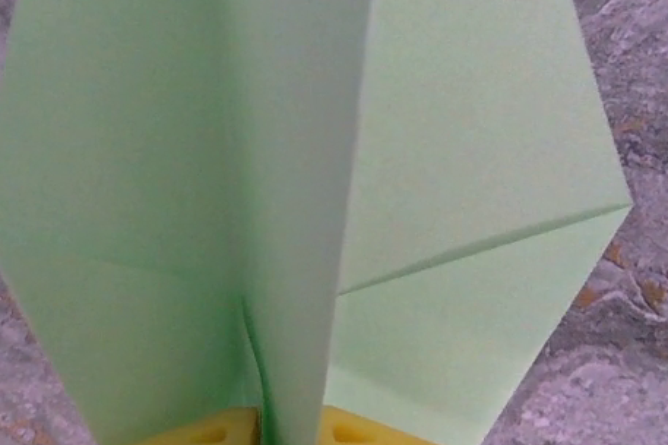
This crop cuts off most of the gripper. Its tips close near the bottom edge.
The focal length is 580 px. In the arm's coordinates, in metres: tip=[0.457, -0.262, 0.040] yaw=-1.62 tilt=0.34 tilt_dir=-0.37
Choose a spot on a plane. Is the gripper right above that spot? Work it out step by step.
Plane: at (234, 133)
Where the gripper would land: (278, 437)
Offset right in the image ~ -0.006 m
Offset up in the image ~ 0.048 m
Image right, in the arm's axes = (cos(yaw), sin(yaw)) = (cos(-1.62), sin(-1.62)) = (-0.049, -0.999)
Image up, in the arm's axes = (-sin(yaw), cos(yaw)) = (0.999, -0.049)
Move = offset right * image right + offset up * image up = -0.006 * (-0.049, -0.999) + 0.048 * (0.999, -0.049) = (0.048, 0.004) m
Target = tip + move = (0.457, -0.262) + (0.048, 0.004) = (0.505, -0.258) m
Length of the move = sqrt(0.048**2 + 0.004**2) = 0.048 m
Lined up (within 0.02 m)? 0.048 >= 0.02, so no
